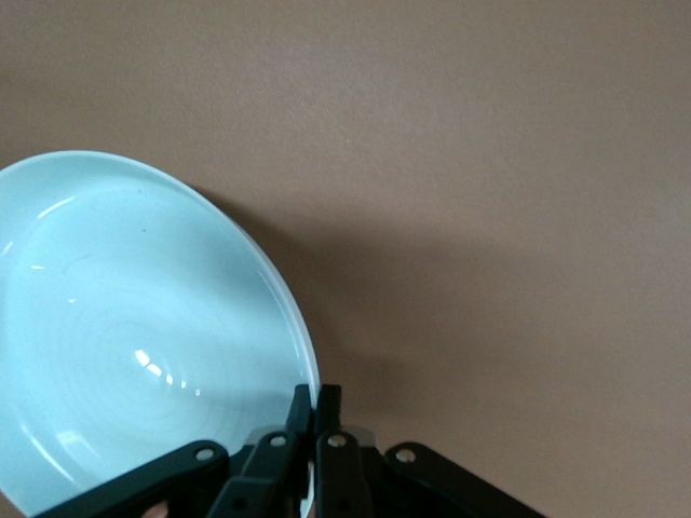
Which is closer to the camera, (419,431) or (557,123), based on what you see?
(557,123)

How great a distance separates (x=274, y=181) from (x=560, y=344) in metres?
0.16

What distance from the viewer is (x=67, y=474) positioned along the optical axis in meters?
0.19

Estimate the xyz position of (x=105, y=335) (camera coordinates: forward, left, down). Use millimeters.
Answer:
(182, 107, 33)

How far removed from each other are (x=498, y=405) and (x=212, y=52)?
21.5 centimetres

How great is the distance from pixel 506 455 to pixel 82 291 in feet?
0.72

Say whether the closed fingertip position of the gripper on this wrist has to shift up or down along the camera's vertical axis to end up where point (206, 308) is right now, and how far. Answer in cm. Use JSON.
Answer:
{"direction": "up", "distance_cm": 4.0}

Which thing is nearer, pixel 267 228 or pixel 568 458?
pixel 267 228

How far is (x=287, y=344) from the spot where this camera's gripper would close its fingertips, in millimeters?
30

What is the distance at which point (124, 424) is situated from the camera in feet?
0.62

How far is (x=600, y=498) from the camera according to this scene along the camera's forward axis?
22.3cm

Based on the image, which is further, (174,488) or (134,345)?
(134,345)

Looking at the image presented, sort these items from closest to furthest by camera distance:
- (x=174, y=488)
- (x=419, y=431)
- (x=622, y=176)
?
(x=174, y=488), (x=622, y=176), (x=419, y=431)

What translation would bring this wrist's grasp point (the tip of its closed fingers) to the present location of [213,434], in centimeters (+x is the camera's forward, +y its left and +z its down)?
(2.2, 5.0, 1.8)

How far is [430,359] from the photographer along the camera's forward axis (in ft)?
0.68

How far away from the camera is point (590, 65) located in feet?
0.59

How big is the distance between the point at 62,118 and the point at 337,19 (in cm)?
12.9

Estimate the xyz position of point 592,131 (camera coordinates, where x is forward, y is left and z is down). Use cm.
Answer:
(18.6, -11.0, -5.8)

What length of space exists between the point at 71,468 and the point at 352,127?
0.20 metres

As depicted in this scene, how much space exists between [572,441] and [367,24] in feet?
0.75

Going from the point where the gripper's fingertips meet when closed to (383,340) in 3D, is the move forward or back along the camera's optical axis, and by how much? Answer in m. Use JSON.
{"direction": "forward", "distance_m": 0.041}

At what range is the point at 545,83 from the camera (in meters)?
0.18

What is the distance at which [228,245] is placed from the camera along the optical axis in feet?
0.53

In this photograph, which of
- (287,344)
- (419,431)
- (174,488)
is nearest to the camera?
(174,488)

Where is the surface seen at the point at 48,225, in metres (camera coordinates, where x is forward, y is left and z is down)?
(0.170, 0.123, -0.015)

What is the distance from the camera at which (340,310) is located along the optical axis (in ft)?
0.66

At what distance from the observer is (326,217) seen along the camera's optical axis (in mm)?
193
